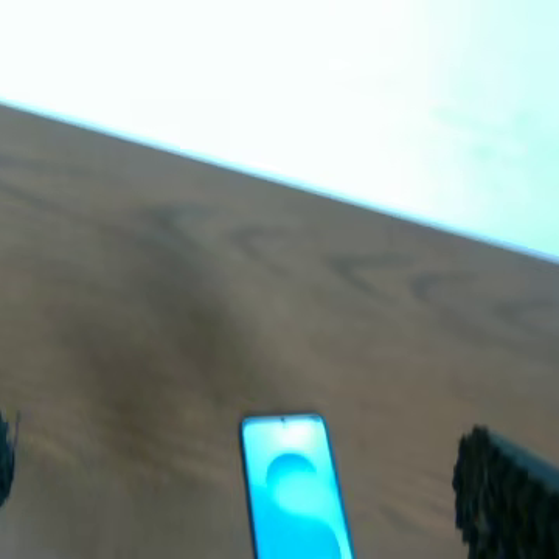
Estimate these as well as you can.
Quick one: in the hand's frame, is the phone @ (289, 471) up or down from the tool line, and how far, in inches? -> The gripper should go 9.3 in down.
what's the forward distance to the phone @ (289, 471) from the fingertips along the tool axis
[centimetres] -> About 21.9 cm, forward only.
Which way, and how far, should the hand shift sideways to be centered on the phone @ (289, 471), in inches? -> Should be 1.7 in right.
